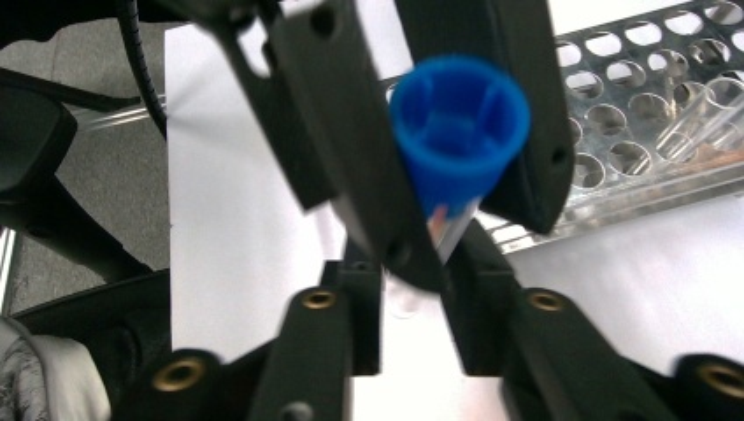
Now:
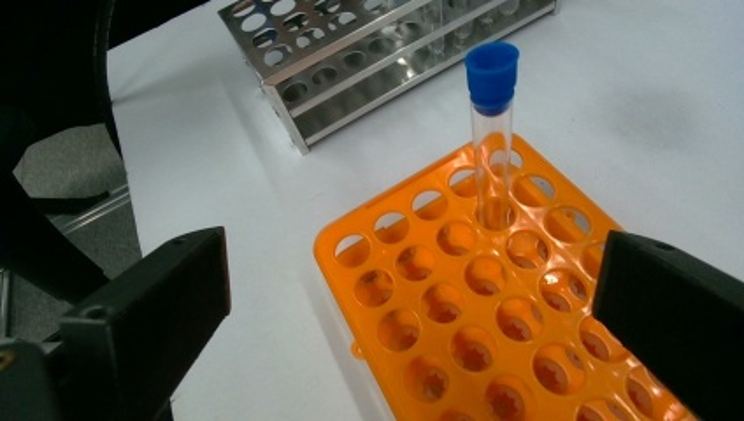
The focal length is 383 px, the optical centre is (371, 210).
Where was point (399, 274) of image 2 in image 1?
out of view
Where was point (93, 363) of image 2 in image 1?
on the gripper
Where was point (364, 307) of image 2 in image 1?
out of view
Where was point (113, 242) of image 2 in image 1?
[135, 154]
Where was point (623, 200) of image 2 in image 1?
out of view
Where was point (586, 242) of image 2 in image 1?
out of view
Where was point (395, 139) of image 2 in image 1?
hidden
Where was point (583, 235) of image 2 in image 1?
out of view
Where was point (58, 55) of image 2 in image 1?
out of view
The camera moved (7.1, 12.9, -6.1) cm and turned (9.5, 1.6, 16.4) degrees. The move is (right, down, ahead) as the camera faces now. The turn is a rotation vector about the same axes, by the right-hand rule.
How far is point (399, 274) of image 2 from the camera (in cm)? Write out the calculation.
Match in image 1: out of view, so can't triangulate
Estimated depth ~ 17.6 cm
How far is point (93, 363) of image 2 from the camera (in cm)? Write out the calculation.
Match in image 1: it moves with the camera, so can't triangulate
Estimated depth ~ 5.6 cm
